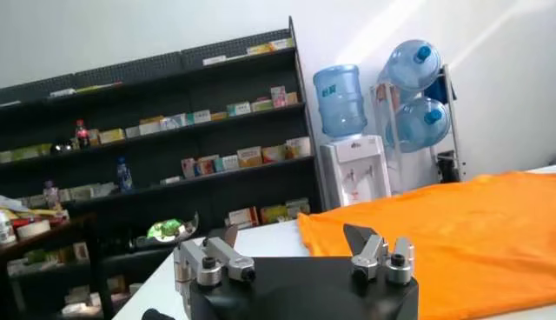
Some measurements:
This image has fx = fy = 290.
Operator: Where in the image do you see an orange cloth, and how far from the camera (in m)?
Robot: (453, 239), 0.4 m
